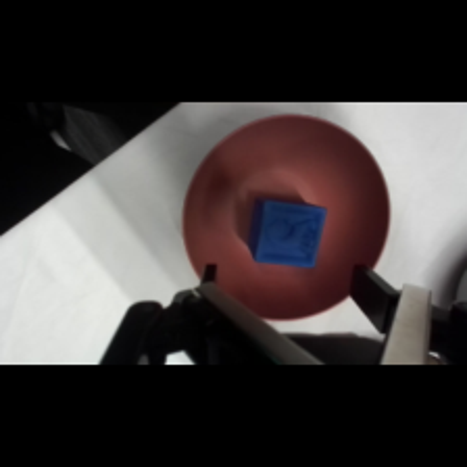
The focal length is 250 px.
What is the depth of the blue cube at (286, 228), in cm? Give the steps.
Physical span ~ 5.3 cm
Edges: (281, 263), (291, 204)
Apparent span = sqrt((291 - 281)**2 + (263 - 204)**2) = 60 px
Depth = focal length * physical span / apparent span = 250 * 5.3 / 60 = 22.1 cm
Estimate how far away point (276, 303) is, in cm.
23.8
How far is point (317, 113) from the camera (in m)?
0.25
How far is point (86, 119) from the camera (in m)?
1.10
